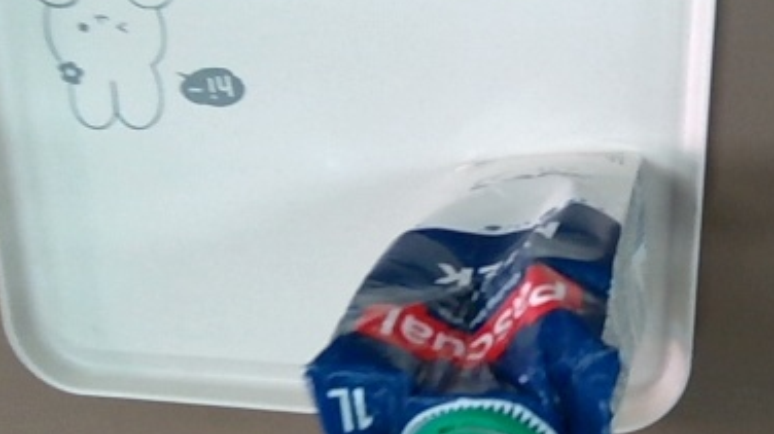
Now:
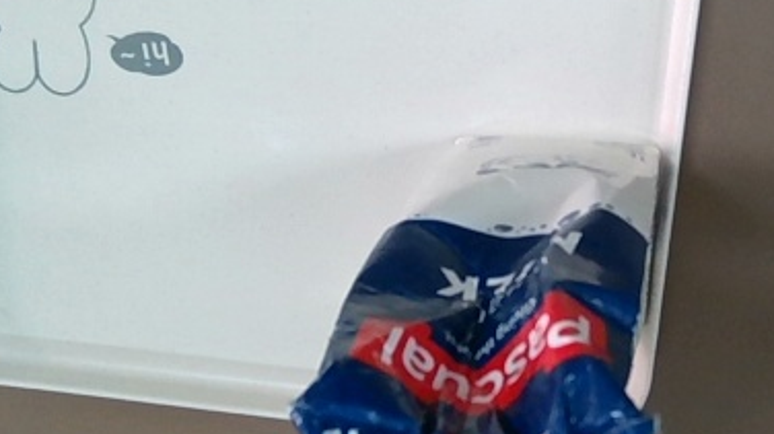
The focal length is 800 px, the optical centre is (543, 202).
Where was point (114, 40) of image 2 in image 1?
[183, 76]
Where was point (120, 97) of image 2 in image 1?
[190, 128]
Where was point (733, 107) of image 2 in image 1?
[755, 105]
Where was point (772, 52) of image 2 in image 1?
out of view
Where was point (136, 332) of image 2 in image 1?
[213, 343]
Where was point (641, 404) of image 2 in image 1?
[683, 391]
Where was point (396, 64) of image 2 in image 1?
[438, 84]
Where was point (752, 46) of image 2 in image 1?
[769, 46]
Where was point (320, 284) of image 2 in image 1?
hidden
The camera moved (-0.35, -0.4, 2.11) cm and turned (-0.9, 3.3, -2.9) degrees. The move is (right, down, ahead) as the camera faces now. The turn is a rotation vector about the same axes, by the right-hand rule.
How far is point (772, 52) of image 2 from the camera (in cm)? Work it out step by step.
Same point in image 1: out of view, so can't triangulate
Depth ≈ 28.5 cm
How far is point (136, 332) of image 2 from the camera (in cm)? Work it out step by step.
Same point in image 1: (213, 343)
Lens distortion: small
Without the rotation = (213, 343) rotated by (0.9, -3.3, 2.9) degrees = (152, 315)
Shift in y = 315 - 332 = -17 px
Pixels from centre = 315 - 202 = 113 px
Depth = (focal length × move down - pixels from centre × move ahead) / shift = (800 × (-0.4) - 113 × 2.11) / (-17) = (-320 - 238.43) / (-17) = -558.43 / (-17) = 32.8 cm
